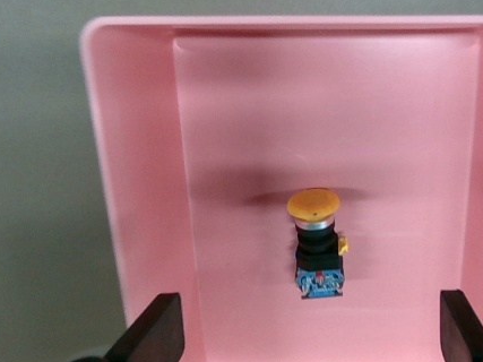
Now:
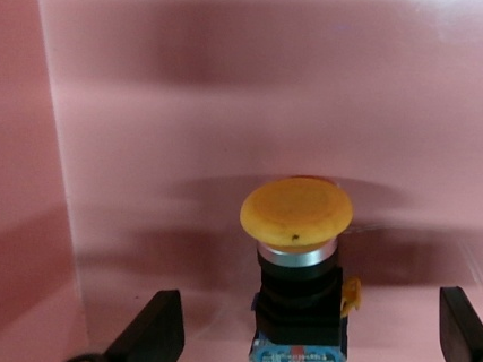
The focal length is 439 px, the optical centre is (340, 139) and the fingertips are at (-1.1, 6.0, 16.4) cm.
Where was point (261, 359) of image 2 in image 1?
[301, 281]
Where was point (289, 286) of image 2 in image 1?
[312, 241]
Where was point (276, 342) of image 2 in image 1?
[308, 270]
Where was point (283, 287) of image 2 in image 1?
[309, 241]
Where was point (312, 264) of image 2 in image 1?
[323, 228]
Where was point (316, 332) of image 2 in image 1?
[327, 262]
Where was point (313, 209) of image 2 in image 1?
[321, 202]
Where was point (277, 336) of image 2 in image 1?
[308, 267]
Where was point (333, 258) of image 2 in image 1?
[332, 225]
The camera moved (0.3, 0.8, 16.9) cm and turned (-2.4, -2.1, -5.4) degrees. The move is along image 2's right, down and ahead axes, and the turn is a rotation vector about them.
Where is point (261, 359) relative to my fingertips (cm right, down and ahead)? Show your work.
Same point in image 1: (301, 281)
Lens distortion: small
With the camera's turn undone = (301, 281) rotated by (2.4, 2.1, 5.4) degrees = (305, 257)
Shift in y = 257 - 359 = -102 px
Pixels from centre = 257 - 139 = 118 px
Depth = (focal length × move down - pixels from centre × move ahead) / shift = (439 × 0.8 - 118 × 16.9) / (-102) = (351.2 - 1994.2) / (-102) = -1643 / (-102) = 16.1 cm
Right of the camera = (x - centre x) × depth / focal length = (261 - 340) × 16.1 / 439 = -2.9 cm
Down from the camera = (y - centre y) × depth / focal length = (359 - 139) × 16.1 / 439 = 8.1 cm
From the fingertips = (right, down, depth) - fingertips = (-2.9, 8.1, 16.1) - (-1.1, 6.0, 16.4) = (-1.8, 2.1, -0.3) cm
Between the fingers? no
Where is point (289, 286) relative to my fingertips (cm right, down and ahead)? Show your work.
Same point in image 1: (312, 241)
Lens distortion: small
With the camera's turn undone = (312, 241) rotated by (2.4, 2.1, 5.4) degrees = (320, 219)
Shift in y = 219 - 286 = -67 px
Pixels from centre = 219 - 139 = 80 px
Depth = (focal length × move down - pixels from centre × move ahead) / shift = (439 × 0.8 - 80 × 16.9) / (-67) = (351.2 - 1352) / (-67) = -1000.8 / (-67) = 14.9 cm
Right of the camera = (x - centre x) × depth / focal length = (289 - 340) × 14.9 / 439 = -1.7 cm
Down from the camera = (y - centre y) × depth / focal length = (286 - 139) × 14.9 / 439 = 5.0 cm
From the fingertips = (right, down, depth) - fingertips = (-1.7, 5.0, 14.9) - (-1.1, 6.0, 16.4) = (-0.6, -1.0, -1.5) cm
Between the fingers? maybe
